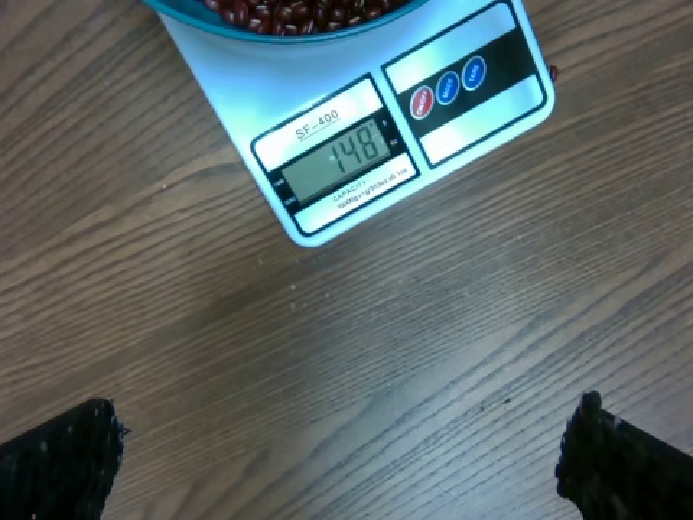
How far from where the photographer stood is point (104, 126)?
9.73 inches

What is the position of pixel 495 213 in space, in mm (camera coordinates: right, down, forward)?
(83, -26, 259)

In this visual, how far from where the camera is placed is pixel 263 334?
0.268 metres

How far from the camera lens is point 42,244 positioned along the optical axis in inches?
10.11

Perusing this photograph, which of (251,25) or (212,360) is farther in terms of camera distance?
(212,360)

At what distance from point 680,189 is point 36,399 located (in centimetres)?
38.7

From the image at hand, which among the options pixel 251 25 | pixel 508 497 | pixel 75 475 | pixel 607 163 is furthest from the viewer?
pixel 508 497

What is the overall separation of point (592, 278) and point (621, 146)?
0.243ft

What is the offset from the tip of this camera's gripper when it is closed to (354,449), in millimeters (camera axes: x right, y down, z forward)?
(5, 80, 186)

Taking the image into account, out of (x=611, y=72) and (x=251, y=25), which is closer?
(x=251, y=25)

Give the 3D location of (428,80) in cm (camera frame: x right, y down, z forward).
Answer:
(4.0, -8.7, 22.7)

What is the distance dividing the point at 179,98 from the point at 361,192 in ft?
0.353

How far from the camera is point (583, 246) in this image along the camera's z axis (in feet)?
0.862

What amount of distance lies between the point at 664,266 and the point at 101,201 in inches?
12.51

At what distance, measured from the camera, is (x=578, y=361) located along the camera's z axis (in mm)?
275

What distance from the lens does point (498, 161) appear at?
0.833 ft

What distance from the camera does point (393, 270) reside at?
26.3cm

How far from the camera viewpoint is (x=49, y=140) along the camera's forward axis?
24.8 cm

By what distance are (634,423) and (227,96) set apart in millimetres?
299

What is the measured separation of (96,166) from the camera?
25.1cm

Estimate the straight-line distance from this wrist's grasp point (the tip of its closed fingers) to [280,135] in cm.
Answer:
16.8

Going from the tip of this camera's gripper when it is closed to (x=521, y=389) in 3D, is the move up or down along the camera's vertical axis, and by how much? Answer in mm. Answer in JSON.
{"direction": "down", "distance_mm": 43}

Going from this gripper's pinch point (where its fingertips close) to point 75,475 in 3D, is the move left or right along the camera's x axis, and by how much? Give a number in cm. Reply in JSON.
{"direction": "left", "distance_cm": 4.7}

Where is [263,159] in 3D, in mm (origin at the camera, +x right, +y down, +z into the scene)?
(-41, -50, 232)

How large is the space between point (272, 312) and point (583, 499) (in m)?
0.199

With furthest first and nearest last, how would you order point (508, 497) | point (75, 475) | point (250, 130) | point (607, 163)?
point (508, 497)
point (607, 163)
point (250, 130)
point (75, 475)

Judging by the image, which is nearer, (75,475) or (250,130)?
(75,475)
